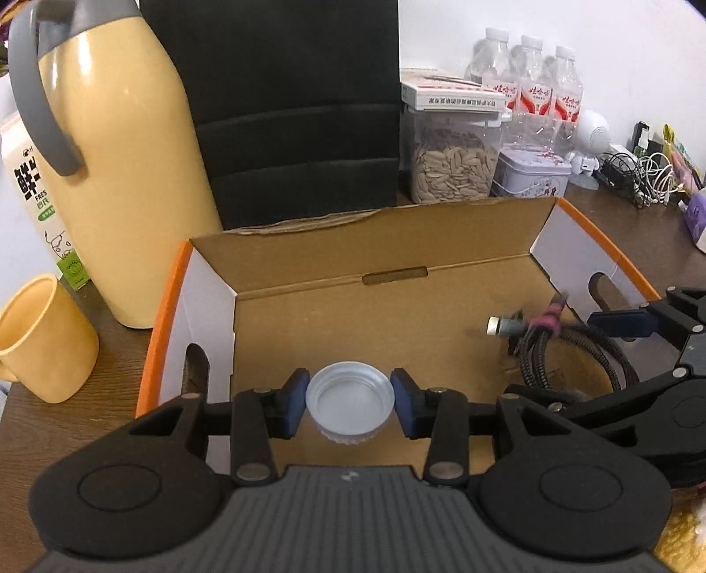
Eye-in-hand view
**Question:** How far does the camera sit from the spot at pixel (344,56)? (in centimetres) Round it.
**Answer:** 25 centimeters.

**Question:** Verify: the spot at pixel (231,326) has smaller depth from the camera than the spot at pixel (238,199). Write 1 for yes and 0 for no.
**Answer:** 1

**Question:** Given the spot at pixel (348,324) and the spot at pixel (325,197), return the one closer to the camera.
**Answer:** The spot at pixel (348,324).

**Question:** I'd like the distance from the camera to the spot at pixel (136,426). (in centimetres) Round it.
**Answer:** 7 centimeters.

